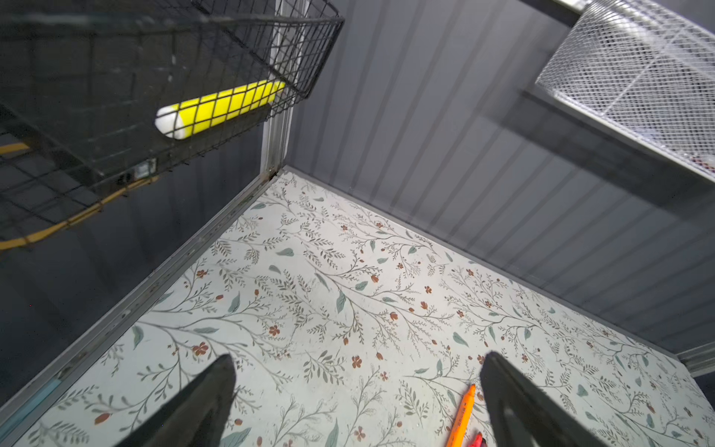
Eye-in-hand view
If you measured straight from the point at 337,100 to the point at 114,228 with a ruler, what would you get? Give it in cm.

43

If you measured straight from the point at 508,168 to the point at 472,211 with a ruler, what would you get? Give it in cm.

12

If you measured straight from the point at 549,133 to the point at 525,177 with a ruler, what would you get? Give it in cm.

9

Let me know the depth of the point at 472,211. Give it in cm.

60

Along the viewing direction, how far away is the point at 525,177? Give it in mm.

527

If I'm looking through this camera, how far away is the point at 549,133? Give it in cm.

47

